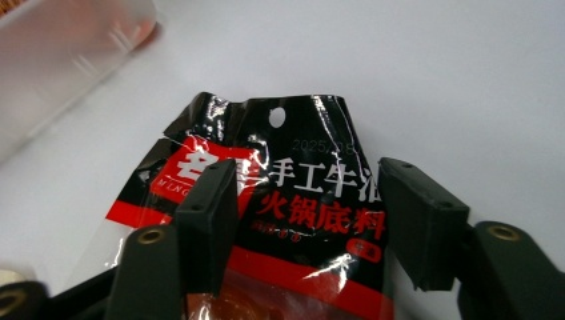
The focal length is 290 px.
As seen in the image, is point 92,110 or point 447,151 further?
point 92,110

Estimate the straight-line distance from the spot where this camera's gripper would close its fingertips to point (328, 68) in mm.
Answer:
65

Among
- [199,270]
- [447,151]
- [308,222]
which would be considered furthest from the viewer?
[447,151]

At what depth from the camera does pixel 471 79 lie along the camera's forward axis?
0.412 feet

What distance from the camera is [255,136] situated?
104mm

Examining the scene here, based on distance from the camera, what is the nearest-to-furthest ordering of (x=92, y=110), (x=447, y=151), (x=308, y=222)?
(x=308, y=222) < (x=447, y=151) < (x=92, y=110)

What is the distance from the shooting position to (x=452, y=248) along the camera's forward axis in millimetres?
65

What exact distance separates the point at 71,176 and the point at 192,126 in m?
0.082

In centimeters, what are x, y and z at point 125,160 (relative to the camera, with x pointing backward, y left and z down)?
(-14.4, 7.8, 0.0)

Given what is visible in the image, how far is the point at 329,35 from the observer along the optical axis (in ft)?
0.509

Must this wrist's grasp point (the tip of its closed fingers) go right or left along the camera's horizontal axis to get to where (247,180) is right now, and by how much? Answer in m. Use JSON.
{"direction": "left", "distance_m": 0.021}

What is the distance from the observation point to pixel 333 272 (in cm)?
8.2

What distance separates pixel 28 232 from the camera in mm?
135

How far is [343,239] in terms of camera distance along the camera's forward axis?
85 millimetres

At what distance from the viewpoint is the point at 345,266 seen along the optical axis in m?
0.083

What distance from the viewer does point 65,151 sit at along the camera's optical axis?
0.155 m

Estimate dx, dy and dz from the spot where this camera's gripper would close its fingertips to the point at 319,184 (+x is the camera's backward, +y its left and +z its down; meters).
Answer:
(0.020, -0.003, -0.001)

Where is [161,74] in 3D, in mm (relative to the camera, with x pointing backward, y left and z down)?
(-168, 70, -51)

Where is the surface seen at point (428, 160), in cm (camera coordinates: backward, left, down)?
(-11.3, -5.8, 0.0)

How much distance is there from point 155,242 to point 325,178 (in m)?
0.053

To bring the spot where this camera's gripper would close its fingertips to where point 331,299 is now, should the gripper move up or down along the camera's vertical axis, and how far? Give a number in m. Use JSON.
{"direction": "down", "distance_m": 0.030}

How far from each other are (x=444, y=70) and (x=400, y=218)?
89 millimetres

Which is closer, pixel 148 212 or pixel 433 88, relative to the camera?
pixel 148 212

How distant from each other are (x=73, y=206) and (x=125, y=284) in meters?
0.113
